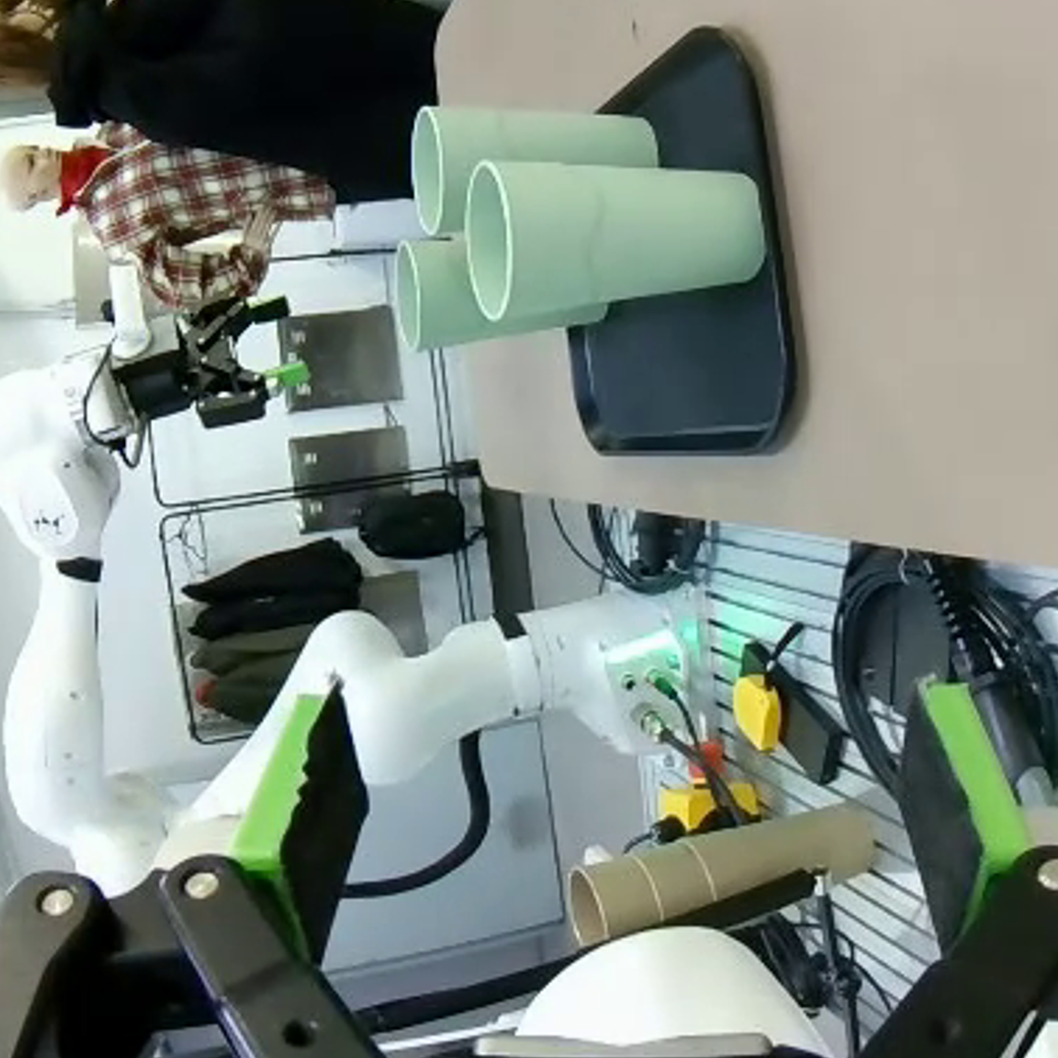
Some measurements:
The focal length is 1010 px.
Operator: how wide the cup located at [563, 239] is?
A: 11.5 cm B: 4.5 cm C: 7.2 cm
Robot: C
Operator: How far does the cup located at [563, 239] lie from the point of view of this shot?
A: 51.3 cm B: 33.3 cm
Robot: A
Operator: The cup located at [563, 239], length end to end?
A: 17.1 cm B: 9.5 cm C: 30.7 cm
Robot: A
